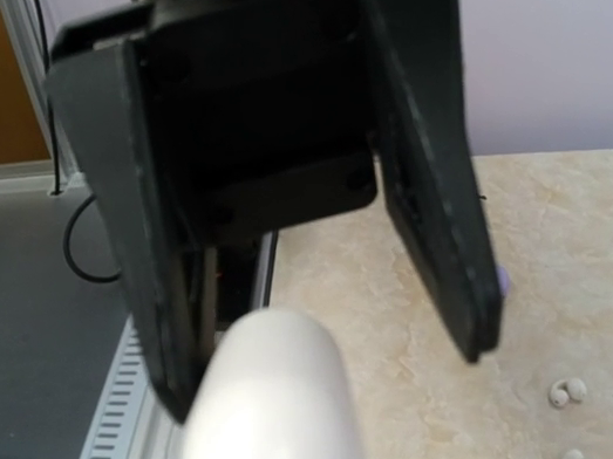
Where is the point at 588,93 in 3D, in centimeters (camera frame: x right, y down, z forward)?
(36.1, -17.2, 71.4)

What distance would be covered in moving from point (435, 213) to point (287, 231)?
0.531 m

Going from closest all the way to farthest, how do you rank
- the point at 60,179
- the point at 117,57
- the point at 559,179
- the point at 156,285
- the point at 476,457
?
the point at 156,285 → the point at 117,57 → the point at 476,457 → the point at 559,179 → the point at 60,179

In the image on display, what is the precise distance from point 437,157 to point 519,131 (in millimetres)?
704

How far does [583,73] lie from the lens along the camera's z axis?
699mm

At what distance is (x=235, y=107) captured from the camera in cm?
14.8

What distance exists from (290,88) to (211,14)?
2.8 cm

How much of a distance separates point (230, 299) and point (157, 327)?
0.461 metres

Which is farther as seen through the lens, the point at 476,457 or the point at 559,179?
the point at 559,179

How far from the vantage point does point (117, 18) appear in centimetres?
14.5

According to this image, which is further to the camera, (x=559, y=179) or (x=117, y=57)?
(x=559, y=179)

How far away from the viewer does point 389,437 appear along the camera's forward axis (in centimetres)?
42.8

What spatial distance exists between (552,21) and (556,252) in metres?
0.288

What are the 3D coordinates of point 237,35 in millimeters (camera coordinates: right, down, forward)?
(-16, -45, 134)

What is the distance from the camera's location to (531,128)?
0.750 metres

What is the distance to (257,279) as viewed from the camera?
0.578m

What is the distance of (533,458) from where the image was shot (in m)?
0.398

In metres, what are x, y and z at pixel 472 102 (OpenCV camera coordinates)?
(0.210, -0.159, 0.730)

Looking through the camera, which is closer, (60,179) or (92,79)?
(92,79)

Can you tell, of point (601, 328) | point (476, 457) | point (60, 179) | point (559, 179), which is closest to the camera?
point (476, 457)

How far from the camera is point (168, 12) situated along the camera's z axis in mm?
138

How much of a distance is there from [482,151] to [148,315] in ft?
2.395

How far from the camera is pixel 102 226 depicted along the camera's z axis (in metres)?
0.680
